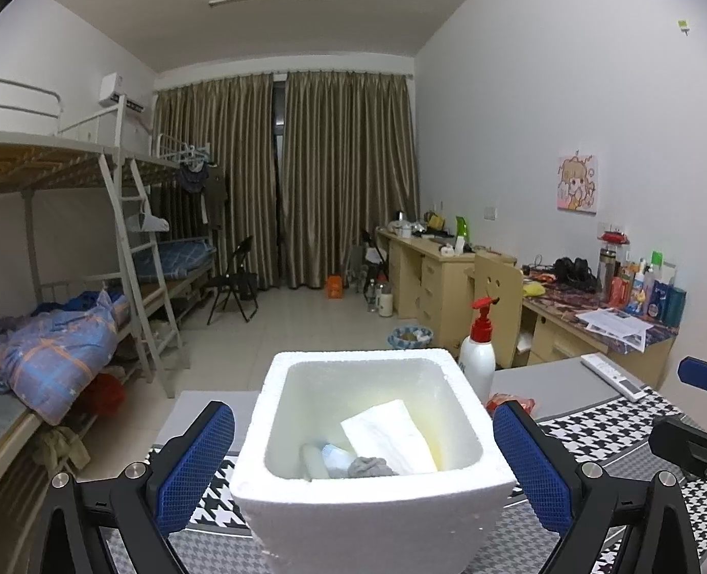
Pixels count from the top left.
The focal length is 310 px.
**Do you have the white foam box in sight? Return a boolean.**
True

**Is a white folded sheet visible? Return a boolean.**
True

